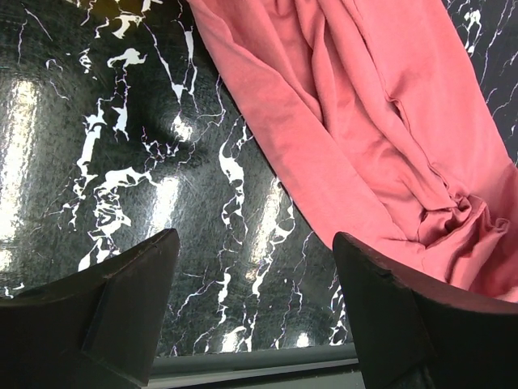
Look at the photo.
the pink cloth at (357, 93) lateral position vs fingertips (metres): right 0.084
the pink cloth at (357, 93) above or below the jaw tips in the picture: above
